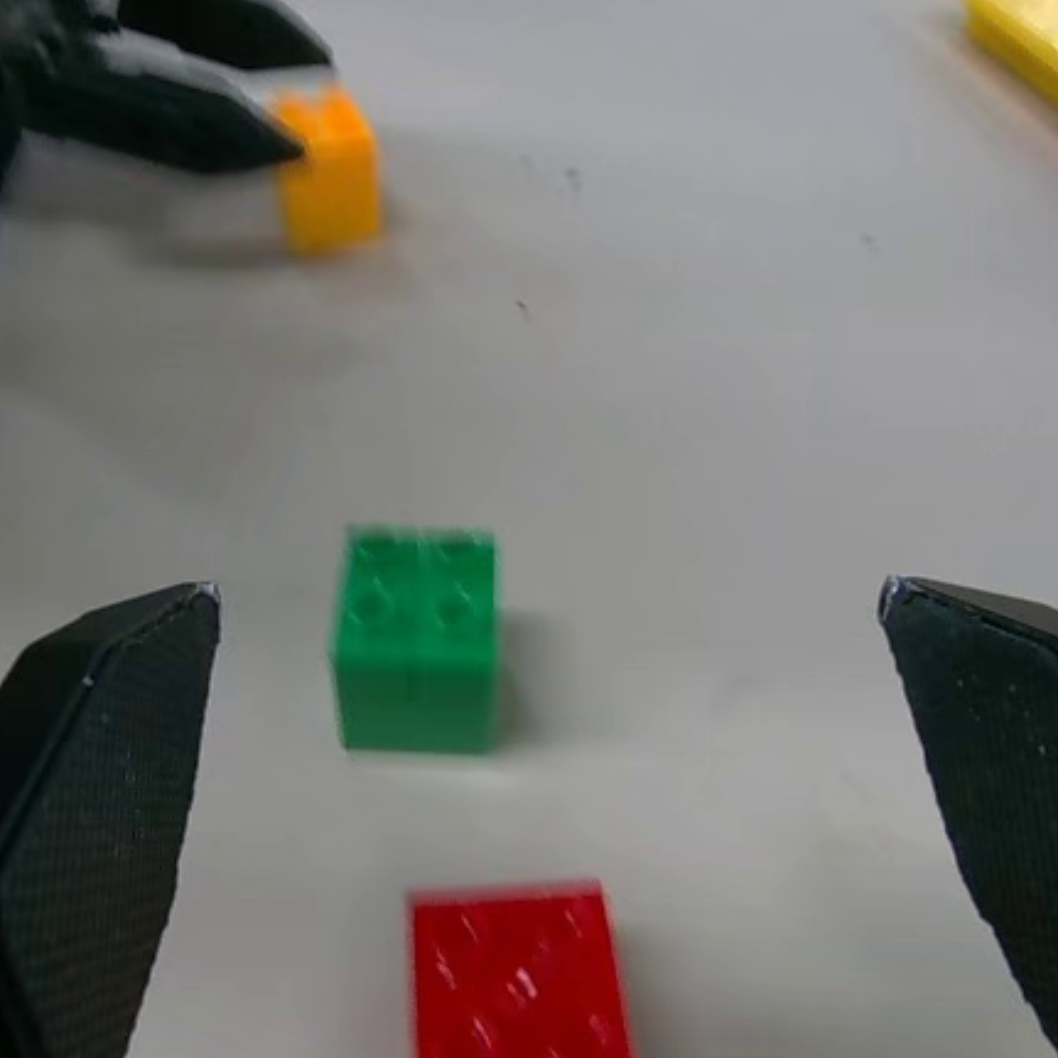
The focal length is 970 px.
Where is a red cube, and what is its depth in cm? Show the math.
Location: (519, 992)
Endpoints: (410, 994), (621, 987)
Apparent size = √((621 - 410)² + (994 - 987)²) = 211 px
Physical size ≈ 3.1 cm
Depth = focal length · physical size / apparent size = 970 · 3.1 / 211 = 14.3 cm
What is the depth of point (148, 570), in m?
0.223
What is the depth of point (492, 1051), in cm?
13.4
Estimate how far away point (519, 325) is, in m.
0.292
